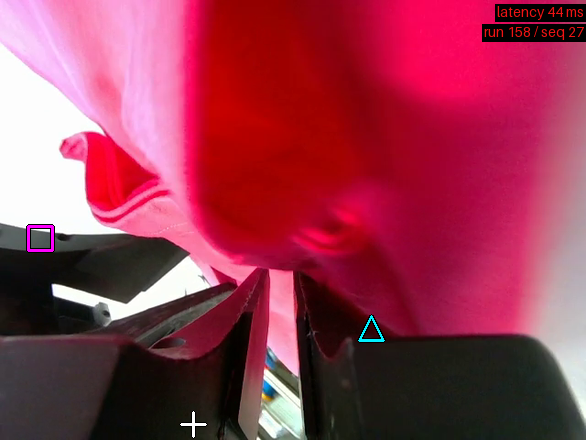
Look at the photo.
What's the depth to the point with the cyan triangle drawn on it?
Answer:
Roughly 81 mm.
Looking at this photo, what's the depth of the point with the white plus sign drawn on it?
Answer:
Close to 60 mm.
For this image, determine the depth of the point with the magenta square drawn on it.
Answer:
Approximately 201 mm.
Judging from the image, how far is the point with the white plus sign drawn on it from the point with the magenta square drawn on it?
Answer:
Somewhere around 190 mm.
